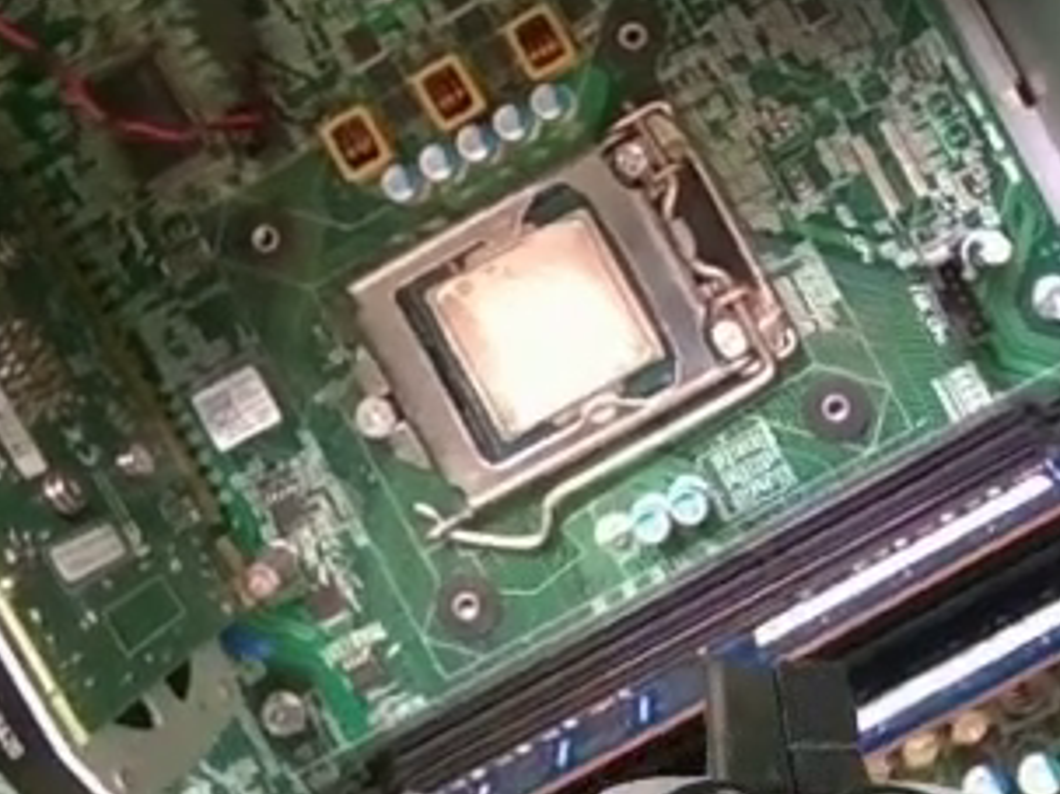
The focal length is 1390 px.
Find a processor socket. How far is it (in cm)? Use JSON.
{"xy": [571, 327], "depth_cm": 24.1}
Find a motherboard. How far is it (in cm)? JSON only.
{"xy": [418, 257], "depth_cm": 24.3}
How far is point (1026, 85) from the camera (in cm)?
25.1
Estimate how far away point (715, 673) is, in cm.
16.5
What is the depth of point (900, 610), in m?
0.224
